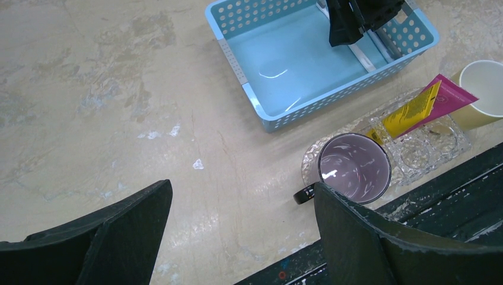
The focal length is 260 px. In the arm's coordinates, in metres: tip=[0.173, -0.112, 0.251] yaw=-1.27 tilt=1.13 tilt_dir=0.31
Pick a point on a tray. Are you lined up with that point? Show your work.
Tray: pixel (298, 74)
Going straight down, the gripper lands at: (251, 207)
Error right in the image ~ 0.079 m
Error up in the image ~ 0.226 m
Image right, in the arm's axes = (cos(yaw), sin(yaw)) = (cos(-1.27), sin(-1.27)) = (0.296, -0.955)
Image up, in the arm's axes = (-sin(yaw), cos(yaw)) = (0.955, 0.296)
Move = error right * image right + error up * image up = 0.079 * (0.296, -0.955) + 0.226 * (0.955, 0.296) = (0.239, -0.009) m
Goal = tip + move = (0.173, -0.112) + (0.239, -0.009) = (0.412, -0.121) m
Distance to move = sqrt(0.239**2 + (-0.009)**2) = 0.239 m
Lined up (within 0.02 m)? 0.239 >= 0.02, so no
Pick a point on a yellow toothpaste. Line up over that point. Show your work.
Yellow toothpaste: pixel (414, 111)
Going straight down, the gripper lands at: (251, 207)
Error right in the image ~ 0.186 m
Error up in the image ~ 0.099 m
Image right, in the arm's axes = (cos(yaw), sin(yaw)) = (cos(-1.27), sin(-1.27)) = (0.296, -0.955)
Image up, in the arm's axes = (-sin(yaw), cos(yaw)) = (0.955, 0.296)
Move = error right * image right + error up * image up = 0.186 * (0.296, -0.955) + 0.099 * (0.955, 0.296) = (0.150, -0.148) m
Goal = tip + move = (0.173, -0.112) + (0.150, -0.148) = (0.323, -0.260) m
Distance to move = sqrt(0.150**2 + (-0.148)**2) = 0.211 m
Lined up to begin with (within 0.02 m)? 0.211 >= 0.02, so no
